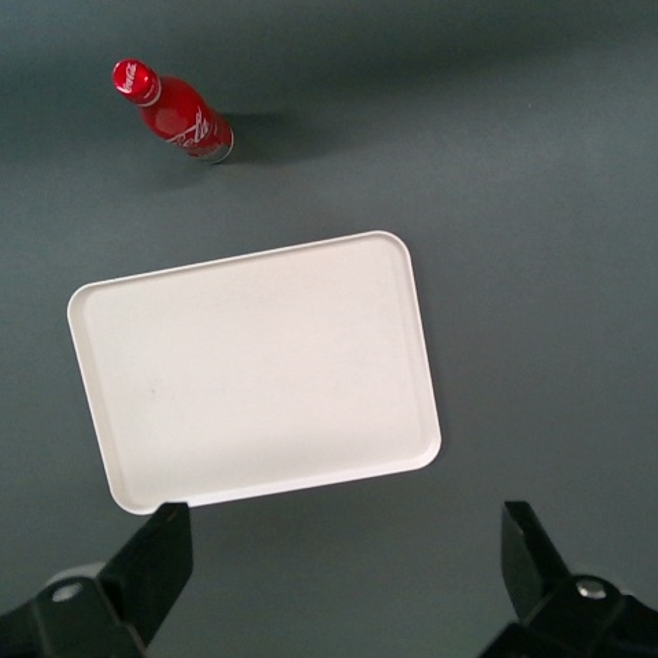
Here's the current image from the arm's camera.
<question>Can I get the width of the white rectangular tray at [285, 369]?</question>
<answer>0.266 meters</answer>
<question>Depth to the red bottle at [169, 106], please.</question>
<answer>0.428 meters</answer>
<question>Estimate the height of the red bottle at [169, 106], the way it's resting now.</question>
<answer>0.166 meters</answer>
